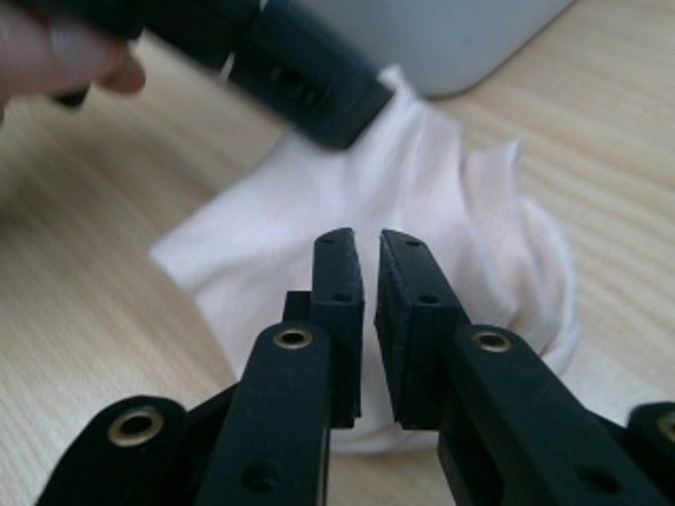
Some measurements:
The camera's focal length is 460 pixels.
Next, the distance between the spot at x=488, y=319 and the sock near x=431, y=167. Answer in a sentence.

I'd say 40 millimetres.

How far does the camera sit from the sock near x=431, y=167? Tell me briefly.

Roughly 117 millimetres from the viewpoint.

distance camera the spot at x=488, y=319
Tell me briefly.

Estimated at 103 millimetres.

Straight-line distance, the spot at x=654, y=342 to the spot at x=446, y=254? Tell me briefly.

69 millimetres or so.

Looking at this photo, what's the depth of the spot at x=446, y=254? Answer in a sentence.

Its depth is about 109 millimetres.

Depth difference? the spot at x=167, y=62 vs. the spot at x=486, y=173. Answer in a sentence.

The spot at x=167, y=62 is 76 millimetres farther back.

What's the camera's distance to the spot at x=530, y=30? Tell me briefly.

Maybe 192 millimetres.

